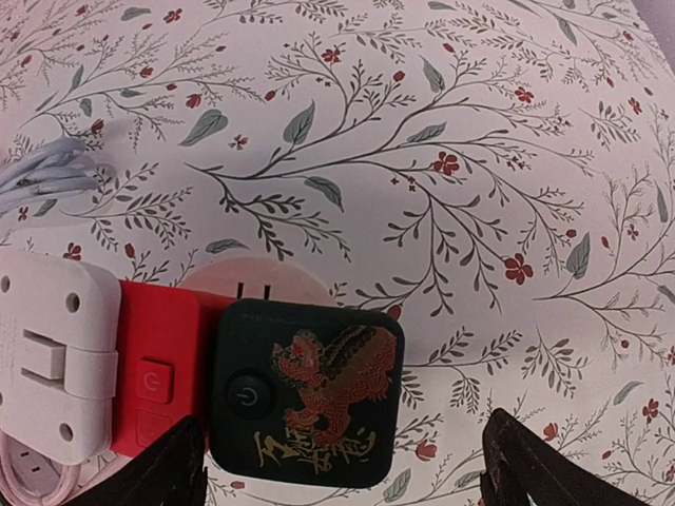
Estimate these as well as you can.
1. How far across, left or right, is the white adapter at (59, 305) from the jaws?
3.3in left
2. Robot, how far up or down in your own frame do you need to shift to line up with the white adapter at (59, 305)?
1.5in up
3. Quick one: lateral offset from the jaws to the small power button at (247, 390)?
1.1in left
